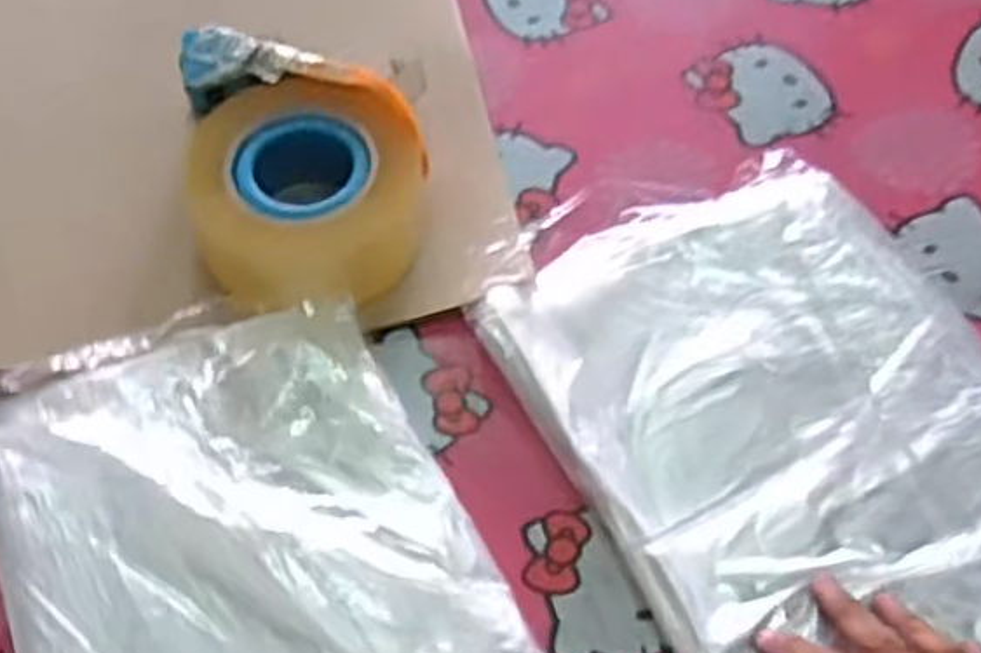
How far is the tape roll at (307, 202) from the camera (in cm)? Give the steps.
Edges: (312, 63), (312, 302)
True size ≈ 13.0 cm
Size in the image = 302 - 63 = 239 px
Focal length ≈ 1100 px
Depth = focal length * true size / size in the image = 1100 * 13.0 / 239 = 59.8 cm
